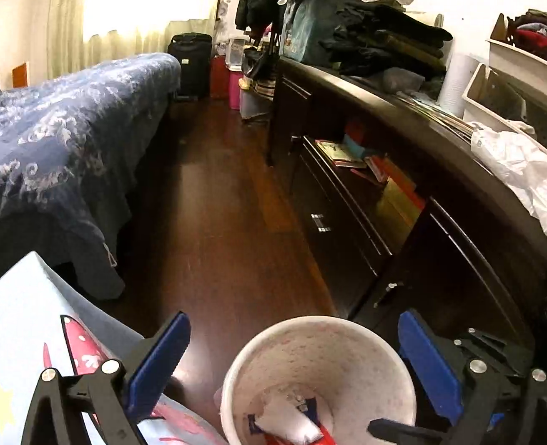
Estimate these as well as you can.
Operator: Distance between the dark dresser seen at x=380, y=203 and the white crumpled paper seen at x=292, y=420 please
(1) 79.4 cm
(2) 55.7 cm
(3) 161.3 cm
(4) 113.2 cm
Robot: 2
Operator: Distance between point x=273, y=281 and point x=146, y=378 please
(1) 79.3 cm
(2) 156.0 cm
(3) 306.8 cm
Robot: 1
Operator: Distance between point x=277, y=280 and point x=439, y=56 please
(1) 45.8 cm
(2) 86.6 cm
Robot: 2
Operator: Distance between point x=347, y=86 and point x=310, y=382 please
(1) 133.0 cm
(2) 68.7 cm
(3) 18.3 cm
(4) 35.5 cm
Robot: 2
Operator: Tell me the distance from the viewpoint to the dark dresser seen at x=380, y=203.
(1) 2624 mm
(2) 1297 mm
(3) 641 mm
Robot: 3
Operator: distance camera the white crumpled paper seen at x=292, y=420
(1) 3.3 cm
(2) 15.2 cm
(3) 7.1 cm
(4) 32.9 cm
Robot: 4
